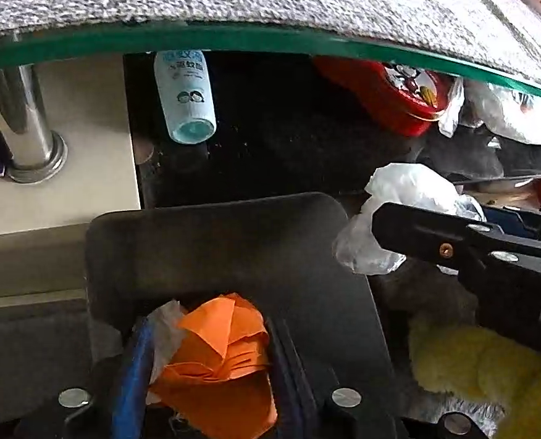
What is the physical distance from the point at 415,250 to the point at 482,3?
0.877 feet

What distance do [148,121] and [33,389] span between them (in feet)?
1.032

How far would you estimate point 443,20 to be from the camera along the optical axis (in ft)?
0.603

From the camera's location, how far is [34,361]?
0.341 m

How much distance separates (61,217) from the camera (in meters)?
0.231

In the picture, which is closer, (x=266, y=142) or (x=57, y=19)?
(x=57, y=19)

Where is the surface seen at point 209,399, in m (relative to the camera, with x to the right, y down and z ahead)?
(-0.017, 0.055, 0.106)

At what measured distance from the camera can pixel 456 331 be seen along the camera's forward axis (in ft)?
1.247

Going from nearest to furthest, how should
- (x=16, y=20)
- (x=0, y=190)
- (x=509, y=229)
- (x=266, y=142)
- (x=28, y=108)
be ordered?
(x=16, y=20) < (x=509, y=229) < (x=28, y=108) < (x=0, y=190) < (x=266, y=142)

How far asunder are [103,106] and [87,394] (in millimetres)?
271

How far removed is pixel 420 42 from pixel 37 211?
0.253m

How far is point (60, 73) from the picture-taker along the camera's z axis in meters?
0.285

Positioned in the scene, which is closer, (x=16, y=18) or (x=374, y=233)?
(x=16, y=18)

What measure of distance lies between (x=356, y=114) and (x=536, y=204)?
0.663 metres

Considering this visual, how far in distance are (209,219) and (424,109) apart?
251 millimetres

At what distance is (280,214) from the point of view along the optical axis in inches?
10.79

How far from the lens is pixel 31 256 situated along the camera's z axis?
245 mm

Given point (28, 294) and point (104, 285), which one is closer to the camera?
point (104, 285)

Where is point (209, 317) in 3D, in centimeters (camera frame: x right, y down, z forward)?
(-1.7, 2.9, 10.7)

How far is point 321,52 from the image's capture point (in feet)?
0.466

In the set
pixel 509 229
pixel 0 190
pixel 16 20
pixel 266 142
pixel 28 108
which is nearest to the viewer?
pixel 16 20

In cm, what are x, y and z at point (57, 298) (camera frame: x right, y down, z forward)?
(-22.6, 8.4, 35.4)

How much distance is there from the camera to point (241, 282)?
0.242 m
